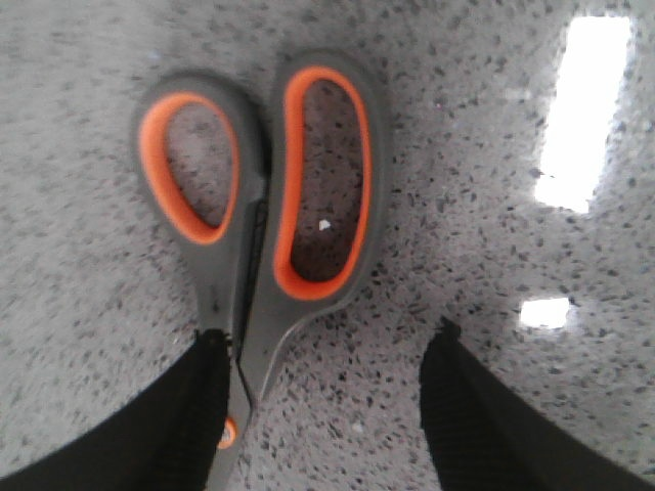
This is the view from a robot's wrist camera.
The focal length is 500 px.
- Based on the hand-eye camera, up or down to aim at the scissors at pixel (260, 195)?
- Needs to go up.
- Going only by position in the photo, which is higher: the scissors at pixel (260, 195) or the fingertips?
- In the photo, the scissors at pixel (260, 195) appears higher than the fingertips.
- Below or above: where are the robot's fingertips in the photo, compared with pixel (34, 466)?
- The robot's fingertips appear above pixel (34, 466) in the photo.
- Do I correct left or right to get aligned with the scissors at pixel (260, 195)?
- Left, that's it.
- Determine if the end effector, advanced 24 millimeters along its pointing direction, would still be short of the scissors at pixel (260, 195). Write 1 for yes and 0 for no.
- 1
